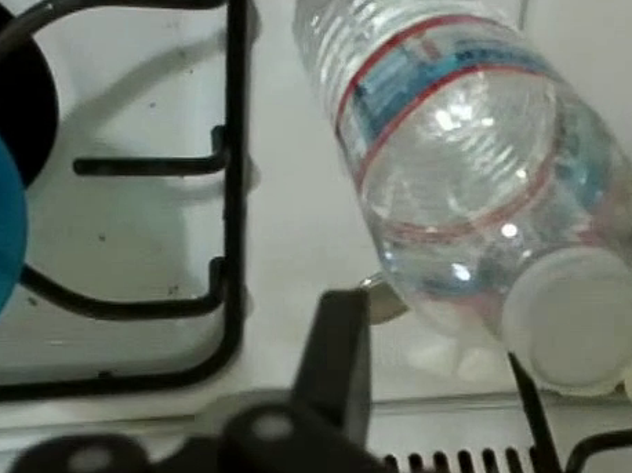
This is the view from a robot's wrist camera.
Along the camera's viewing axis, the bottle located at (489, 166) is 21.1 centimeters out.
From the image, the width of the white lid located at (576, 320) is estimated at 2.8 centimeters.
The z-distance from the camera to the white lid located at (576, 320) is 19.9 centimeters.
